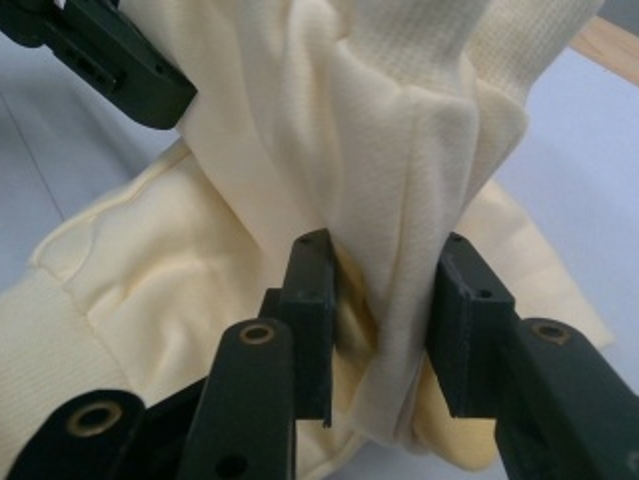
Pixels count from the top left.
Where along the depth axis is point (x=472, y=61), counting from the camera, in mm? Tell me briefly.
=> Point (x=472, y=61) is at a depth of 82 mm.
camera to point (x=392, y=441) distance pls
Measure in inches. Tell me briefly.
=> The range from the camera to point (x=392, y=441) is 3.6 in.
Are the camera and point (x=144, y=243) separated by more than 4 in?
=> yes
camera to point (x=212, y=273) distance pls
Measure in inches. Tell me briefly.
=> From the lens, point (x=212, y=273) is about 6.3 in away.
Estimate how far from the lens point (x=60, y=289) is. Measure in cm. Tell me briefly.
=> In this image, the depth of point (x=60, y=289) is roughly 16.1 cm.
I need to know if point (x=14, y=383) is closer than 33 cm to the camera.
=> yes
